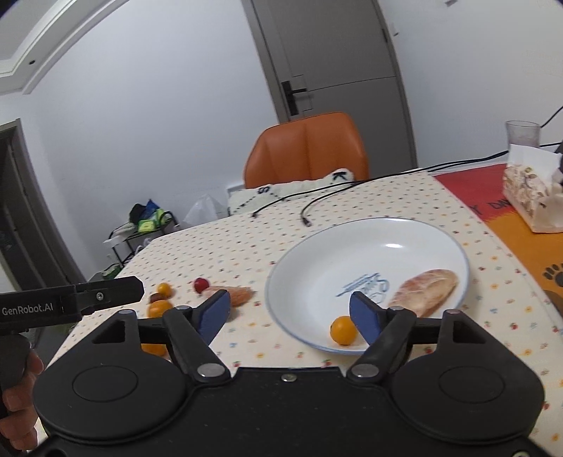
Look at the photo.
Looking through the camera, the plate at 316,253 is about 1.1 ft away.
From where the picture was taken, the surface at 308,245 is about 1.1 ft away.
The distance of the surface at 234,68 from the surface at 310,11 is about 2.2 ft.
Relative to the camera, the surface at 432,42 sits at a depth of 2.9 ft.
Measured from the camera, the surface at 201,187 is 6.2 ft away.
